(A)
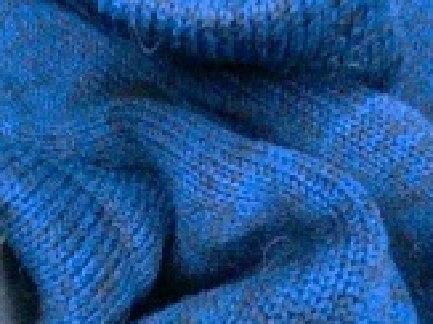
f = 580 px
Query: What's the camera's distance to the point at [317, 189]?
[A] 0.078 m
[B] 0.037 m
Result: A
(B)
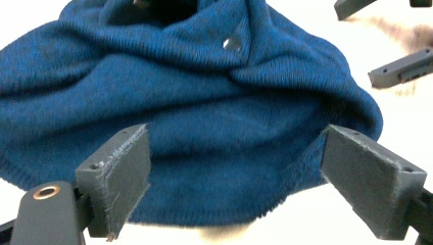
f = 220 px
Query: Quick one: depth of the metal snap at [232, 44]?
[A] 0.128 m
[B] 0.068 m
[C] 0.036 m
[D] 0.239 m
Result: A
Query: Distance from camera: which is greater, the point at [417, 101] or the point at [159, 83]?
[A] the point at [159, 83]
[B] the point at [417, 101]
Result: B
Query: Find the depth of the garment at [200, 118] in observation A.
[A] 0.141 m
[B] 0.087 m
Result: B
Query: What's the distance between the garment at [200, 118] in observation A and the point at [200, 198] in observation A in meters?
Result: 0.013 m
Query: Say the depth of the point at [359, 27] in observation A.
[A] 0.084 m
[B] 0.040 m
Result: A
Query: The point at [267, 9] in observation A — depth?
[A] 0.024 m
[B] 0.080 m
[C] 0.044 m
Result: B
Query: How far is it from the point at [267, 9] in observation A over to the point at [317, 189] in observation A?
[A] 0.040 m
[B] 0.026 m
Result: B
